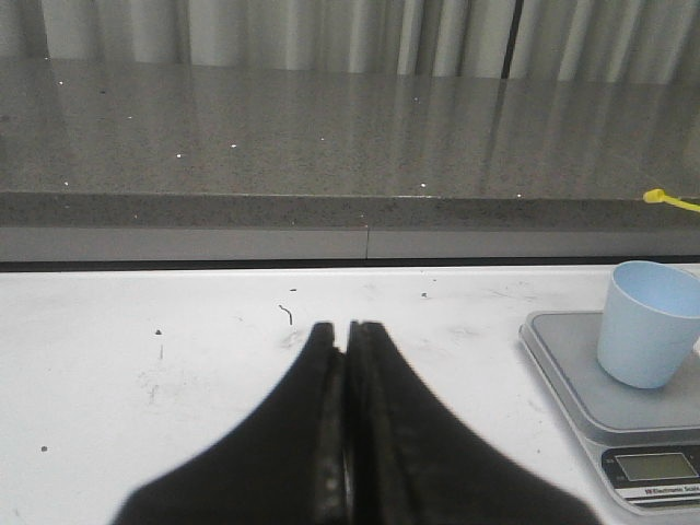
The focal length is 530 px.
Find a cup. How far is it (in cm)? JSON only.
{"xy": [650, 327], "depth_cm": 39.9}
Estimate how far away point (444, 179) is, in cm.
64.8
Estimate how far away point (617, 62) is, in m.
1.15
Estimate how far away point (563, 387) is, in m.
0.44
